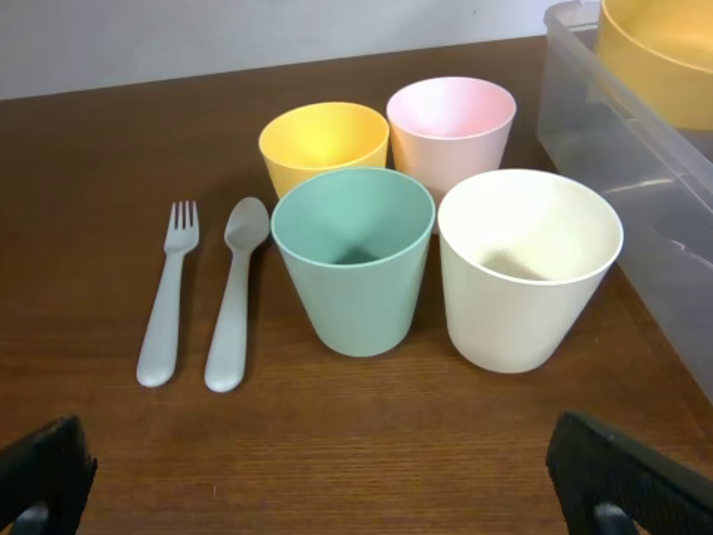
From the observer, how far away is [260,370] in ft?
0.892

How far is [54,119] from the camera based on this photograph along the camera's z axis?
53.3 cm

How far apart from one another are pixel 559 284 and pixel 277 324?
0.167 meters

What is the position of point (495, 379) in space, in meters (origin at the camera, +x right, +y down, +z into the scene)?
(0.073, 0.059, 0.258)

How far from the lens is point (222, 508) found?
0.720ft

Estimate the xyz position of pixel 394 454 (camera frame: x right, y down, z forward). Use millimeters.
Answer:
(18, 90, 234)

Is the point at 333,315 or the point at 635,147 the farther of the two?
the point at 635,147

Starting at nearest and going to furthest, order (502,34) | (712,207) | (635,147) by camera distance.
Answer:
(712,207)
(635,147)
(502,34)

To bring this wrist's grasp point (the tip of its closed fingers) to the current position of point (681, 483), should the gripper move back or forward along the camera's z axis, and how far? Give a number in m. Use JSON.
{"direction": "back", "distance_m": 0.028}

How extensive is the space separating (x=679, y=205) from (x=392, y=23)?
1.379 ft

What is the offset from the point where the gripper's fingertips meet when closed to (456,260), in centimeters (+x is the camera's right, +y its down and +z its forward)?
(5.0, -3.7, 11.6)

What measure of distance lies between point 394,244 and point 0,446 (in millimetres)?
243

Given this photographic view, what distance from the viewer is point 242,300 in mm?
303

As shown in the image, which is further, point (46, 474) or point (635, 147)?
point (635, 147)

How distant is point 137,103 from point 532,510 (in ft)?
1.808

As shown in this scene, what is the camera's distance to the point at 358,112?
0.303 m

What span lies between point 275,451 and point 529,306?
0.139 m

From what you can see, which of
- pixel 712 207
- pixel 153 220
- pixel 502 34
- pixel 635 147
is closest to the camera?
pixel 712 207

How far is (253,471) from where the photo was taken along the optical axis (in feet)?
0.759

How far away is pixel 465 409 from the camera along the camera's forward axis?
24.8cm

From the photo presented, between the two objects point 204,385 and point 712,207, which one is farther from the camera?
point 204,385

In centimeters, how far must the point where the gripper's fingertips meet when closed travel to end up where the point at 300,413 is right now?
16.4

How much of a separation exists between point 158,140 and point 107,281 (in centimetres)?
19.7

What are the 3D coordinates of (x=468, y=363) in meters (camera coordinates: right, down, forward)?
(0.061, 0.052, 0.267)

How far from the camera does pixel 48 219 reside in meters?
0.395

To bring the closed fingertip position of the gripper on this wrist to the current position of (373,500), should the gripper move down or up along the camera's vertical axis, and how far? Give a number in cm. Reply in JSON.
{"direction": "down", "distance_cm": 7.2}

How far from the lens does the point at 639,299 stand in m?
0.289
